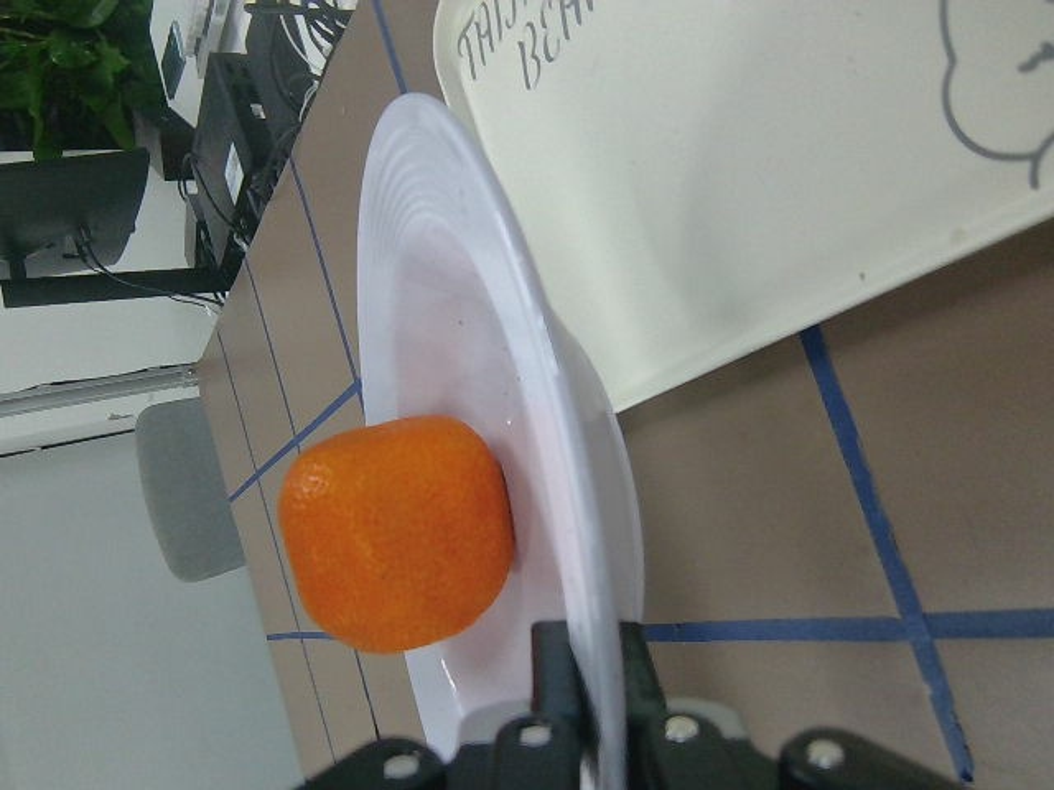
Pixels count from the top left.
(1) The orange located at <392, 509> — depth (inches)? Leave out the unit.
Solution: 9.1
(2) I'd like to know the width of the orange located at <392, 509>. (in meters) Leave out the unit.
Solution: 0.070
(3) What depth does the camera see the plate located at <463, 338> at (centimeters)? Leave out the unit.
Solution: 24.8
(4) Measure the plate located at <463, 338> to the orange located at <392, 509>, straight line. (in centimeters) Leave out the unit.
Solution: 5.9
